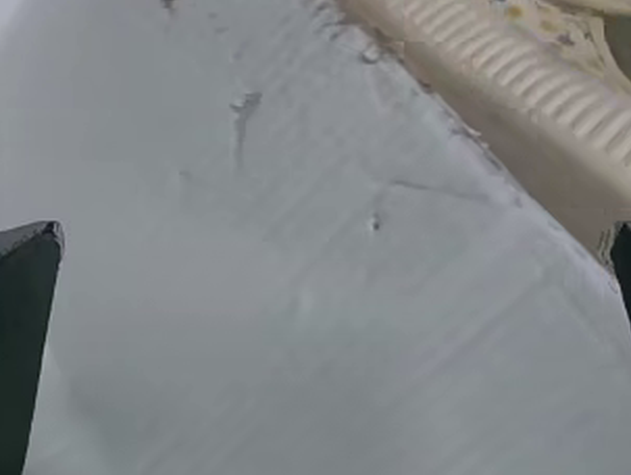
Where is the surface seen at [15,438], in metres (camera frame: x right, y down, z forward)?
(-0.031, 0.021, 0.085)

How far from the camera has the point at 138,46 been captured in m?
0.20

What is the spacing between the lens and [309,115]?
0.18 m

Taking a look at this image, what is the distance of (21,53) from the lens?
0.23 meters

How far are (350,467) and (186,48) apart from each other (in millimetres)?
102

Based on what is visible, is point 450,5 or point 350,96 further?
point 450,5

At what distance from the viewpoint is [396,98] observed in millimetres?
169

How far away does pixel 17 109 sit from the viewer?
227 millimetres

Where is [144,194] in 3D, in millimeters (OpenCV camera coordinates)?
(-42, -10, 199)

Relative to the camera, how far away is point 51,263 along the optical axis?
9.8cm

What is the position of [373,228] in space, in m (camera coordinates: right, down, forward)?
(0.012, -0.002, 0.173)

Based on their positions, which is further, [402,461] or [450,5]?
[450,5]

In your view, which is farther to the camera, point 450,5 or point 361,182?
point 450,5

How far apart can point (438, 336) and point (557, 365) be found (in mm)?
23

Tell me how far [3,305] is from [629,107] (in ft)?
0.54

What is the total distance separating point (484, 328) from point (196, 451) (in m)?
0.07

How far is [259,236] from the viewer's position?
18.1cm

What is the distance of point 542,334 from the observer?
0.15 metres

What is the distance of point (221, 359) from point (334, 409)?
3.0cm

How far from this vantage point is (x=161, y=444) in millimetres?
198

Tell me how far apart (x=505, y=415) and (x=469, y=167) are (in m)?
0.05
